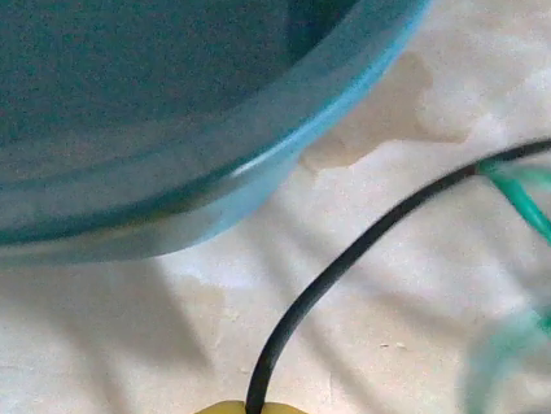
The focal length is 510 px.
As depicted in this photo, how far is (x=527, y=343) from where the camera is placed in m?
0.11

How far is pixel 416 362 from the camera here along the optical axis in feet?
0.34

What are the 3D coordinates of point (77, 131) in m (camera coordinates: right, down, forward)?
(-0.044, -0.017, 0.113)

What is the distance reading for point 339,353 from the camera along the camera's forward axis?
0.10 metres

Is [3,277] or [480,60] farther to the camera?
[480,60]

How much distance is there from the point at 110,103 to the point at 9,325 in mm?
53

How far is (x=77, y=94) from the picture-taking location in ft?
0.38

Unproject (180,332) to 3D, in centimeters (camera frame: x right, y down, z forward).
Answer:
(-2.0, 2.6, 10.3)

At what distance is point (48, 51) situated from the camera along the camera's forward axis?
0.12 m

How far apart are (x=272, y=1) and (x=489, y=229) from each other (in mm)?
72

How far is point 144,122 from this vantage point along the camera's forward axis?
114 millimetres

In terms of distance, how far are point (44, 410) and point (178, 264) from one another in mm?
40

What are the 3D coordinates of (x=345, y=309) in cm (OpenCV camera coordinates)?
(1.5, 2.1, 10.6)

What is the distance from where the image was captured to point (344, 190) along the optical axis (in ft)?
0.37

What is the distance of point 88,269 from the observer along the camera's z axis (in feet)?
0.35

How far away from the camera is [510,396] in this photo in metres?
0.10

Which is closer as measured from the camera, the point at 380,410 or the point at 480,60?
the point at 380,410

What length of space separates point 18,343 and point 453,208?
97 millimetres

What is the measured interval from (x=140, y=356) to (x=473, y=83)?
0.10 meters

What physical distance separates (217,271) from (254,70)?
0.05 meters
